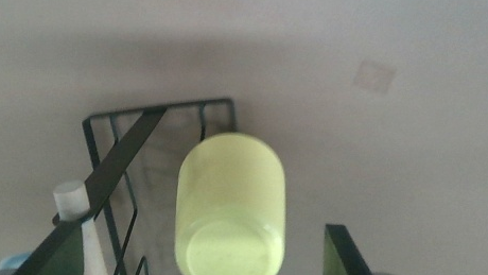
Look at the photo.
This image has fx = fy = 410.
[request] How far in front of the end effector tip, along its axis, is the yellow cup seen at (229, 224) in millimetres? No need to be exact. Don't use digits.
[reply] forty-five millimetres
